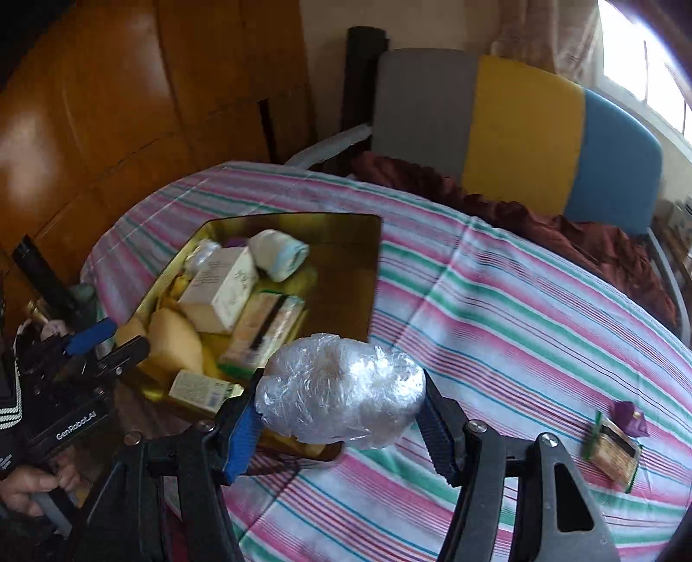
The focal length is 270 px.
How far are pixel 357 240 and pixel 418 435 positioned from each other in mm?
254

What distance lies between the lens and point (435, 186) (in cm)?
48.6

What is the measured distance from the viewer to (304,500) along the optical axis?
0.560 feet

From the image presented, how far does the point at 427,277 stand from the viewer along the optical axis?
31.2cm

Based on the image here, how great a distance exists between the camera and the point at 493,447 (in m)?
0.061

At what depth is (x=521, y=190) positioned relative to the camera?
67.8 centimetres

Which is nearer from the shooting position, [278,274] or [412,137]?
[278,274]

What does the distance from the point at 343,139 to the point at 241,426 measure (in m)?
0.920

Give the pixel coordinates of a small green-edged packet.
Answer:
(614, 452)

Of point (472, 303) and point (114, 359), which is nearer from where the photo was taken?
point (114, 359)

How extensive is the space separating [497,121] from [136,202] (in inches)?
48.67

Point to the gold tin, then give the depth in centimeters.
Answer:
(346,242), 36.1 centimeters

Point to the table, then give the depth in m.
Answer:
(498, 303), 0.281 m

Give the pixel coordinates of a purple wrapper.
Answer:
(629, 417)

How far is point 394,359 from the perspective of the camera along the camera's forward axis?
0.342 feet

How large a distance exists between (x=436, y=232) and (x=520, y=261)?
136 mm

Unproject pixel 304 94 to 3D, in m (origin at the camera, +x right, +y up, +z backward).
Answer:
(-0.189, 1.109, -1.085)

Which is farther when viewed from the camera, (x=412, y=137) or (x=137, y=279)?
(x=412, y=137)

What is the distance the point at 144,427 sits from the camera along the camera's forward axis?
0.214 metres

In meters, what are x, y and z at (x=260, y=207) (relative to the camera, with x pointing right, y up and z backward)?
(-0.154, 0.185, -0.475)

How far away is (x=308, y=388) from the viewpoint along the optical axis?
9.5cm
